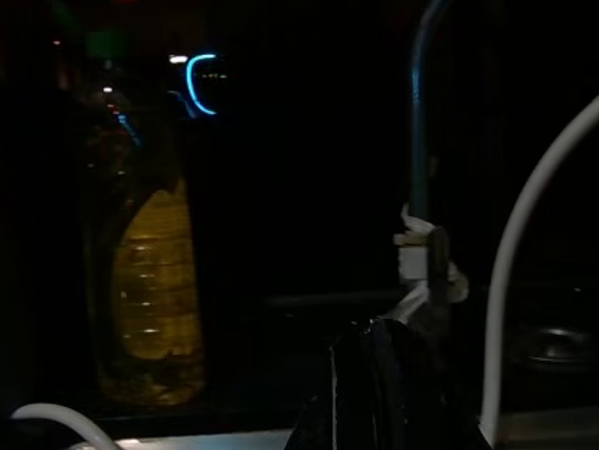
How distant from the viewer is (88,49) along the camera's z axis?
38.9 centimetres

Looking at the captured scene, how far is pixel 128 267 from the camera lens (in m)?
0.423

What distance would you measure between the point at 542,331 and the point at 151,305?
0.301m

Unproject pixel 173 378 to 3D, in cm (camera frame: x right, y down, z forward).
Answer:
(-9.1, 11.1, 42.4)

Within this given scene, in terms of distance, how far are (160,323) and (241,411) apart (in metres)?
0.086

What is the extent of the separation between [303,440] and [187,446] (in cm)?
34.2

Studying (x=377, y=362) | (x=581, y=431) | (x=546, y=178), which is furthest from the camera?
(x=581, y=431)

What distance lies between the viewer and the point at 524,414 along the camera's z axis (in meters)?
0.389

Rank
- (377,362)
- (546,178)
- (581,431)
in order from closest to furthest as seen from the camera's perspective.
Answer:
(377,362) < (546,178) < (581,431)

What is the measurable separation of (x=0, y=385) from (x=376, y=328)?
0.379 metres

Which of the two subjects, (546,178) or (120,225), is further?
(120,225)

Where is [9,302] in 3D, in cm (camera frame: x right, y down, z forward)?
(-19.7, 5.2, 40.4)

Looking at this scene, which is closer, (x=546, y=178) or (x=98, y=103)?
(x=546, y=178)

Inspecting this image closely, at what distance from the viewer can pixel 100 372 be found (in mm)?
436

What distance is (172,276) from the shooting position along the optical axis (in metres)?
0.420

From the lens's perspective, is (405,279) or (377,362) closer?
(377,362)

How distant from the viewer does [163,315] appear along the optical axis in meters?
0.423

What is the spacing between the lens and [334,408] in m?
0.080

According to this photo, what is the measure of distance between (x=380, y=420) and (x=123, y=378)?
38.9 centimetres

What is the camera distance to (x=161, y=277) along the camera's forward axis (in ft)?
1.379

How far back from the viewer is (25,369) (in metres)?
0.414

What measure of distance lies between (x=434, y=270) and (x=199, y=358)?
185 mm

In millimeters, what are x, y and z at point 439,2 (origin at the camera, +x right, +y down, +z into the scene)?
(89, -140, 370)
